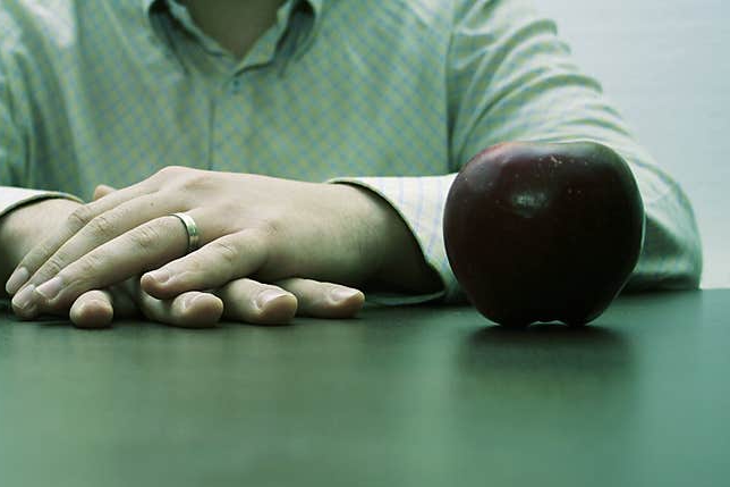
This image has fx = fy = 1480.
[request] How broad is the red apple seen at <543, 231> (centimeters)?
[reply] 8 cm
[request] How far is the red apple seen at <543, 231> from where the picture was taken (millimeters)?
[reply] 616 mm
